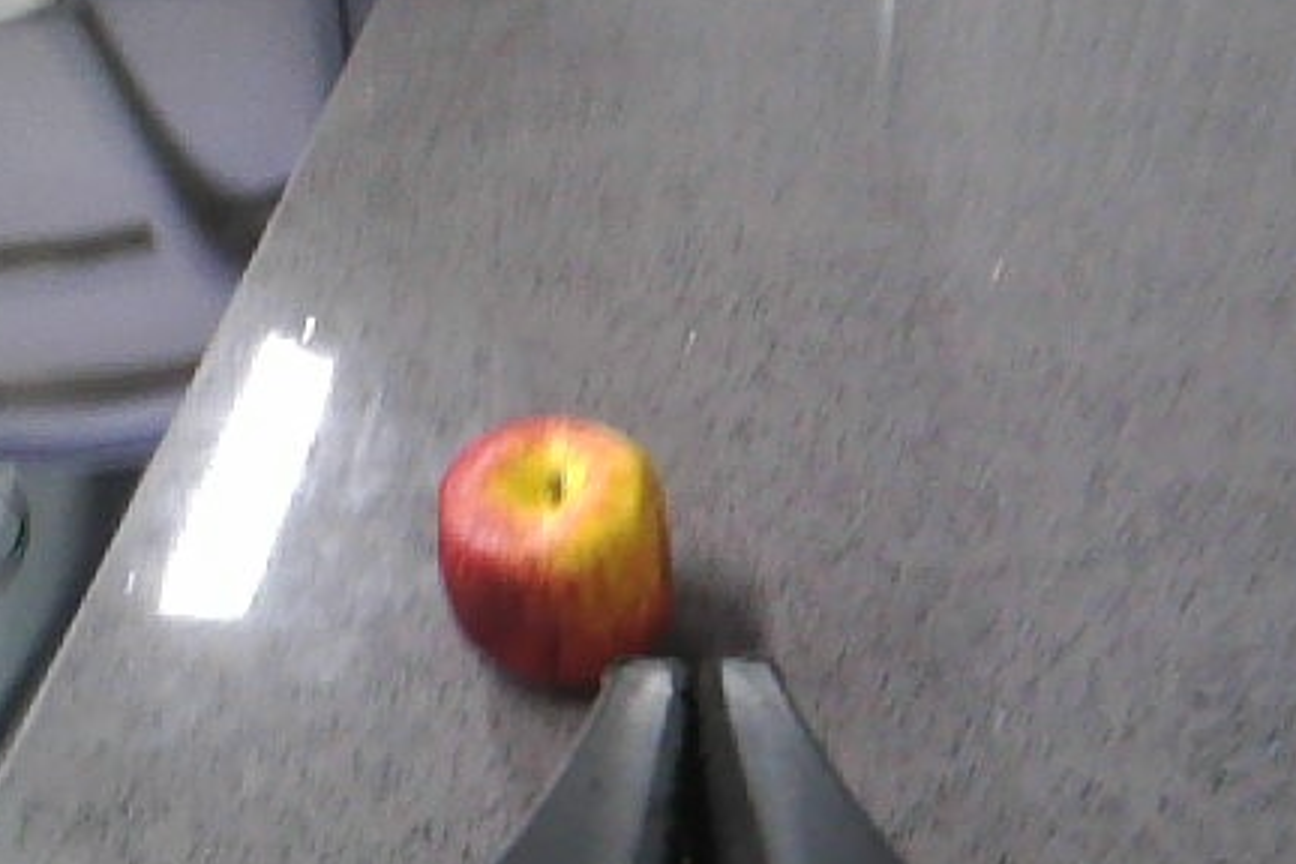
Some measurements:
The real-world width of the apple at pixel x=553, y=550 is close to seven centimetres.
